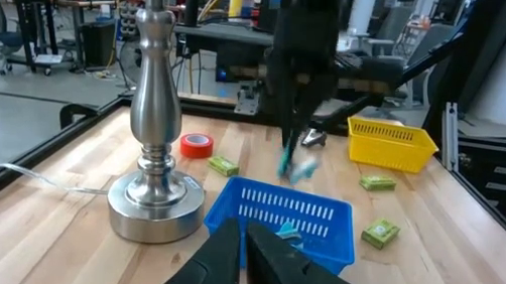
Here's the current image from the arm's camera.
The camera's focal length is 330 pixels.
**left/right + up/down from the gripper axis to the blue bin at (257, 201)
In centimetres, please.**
You'd move 4.8 centimetres to the right and 12.5 centimetres down.

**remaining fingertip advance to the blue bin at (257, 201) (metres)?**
It's 0.299 metres.

